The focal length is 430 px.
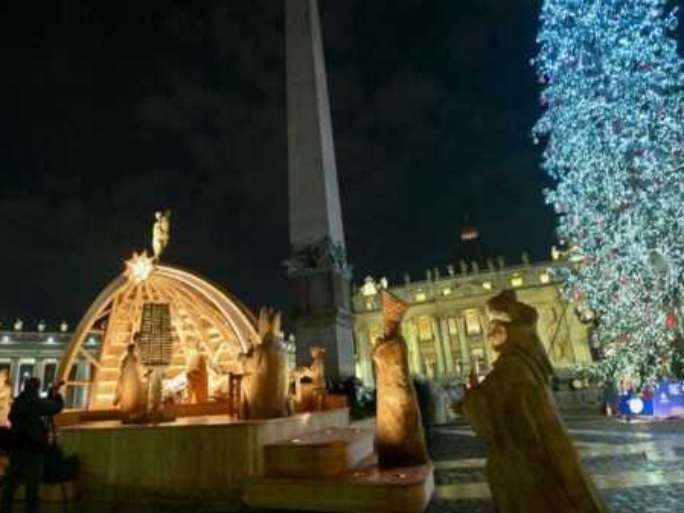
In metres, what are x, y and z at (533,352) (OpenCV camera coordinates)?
(1.45, 0.73, 3.34)

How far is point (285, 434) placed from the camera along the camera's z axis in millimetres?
7987

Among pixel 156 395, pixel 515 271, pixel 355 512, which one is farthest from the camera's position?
pixel 515 271

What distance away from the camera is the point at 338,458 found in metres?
6.89

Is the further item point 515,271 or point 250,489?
point 515,271

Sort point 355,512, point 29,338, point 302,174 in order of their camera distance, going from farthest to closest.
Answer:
point 29,338 → point 302,174 → point 355,512

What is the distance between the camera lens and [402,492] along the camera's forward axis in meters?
5.68

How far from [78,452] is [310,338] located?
9159mm

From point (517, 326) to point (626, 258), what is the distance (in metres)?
13.4

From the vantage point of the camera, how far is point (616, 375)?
1504 centimetres

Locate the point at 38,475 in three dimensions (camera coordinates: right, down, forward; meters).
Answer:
(-3.86, 2.79, 5.41)

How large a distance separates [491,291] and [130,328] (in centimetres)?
5809

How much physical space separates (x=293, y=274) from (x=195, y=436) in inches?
404

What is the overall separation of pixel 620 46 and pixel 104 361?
21.5 m

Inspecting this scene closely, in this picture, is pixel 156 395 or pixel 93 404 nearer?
pixel 156 395

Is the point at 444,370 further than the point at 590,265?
Yes

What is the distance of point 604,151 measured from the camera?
605 inches

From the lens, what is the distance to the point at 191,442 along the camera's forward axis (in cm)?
707

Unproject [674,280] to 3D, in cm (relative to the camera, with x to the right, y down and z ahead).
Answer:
(1002, 75, 1344)

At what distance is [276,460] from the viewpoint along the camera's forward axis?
22.7 feet

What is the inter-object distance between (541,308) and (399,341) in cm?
6477

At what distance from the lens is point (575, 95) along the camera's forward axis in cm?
1607

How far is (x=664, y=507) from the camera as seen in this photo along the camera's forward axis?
556 centimetres
